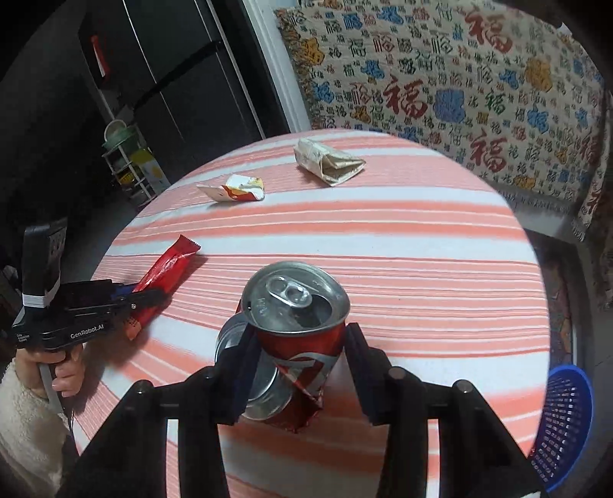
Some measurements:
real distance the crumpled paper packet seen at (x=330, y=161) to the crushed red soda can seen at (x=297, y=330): 22.5 cm.
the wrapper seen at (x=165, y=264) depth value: 21.6 cm.
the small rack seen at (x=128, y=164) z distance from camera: 142.3 cm.
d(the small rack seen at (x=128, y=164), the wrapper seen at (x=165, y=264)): 196.8 cm.
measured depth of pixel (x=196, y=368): 16.7 cm.
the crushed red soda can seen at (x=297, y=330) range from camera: 9.3 cm.
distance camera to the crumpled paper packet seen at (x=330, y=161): 25.8 cm.
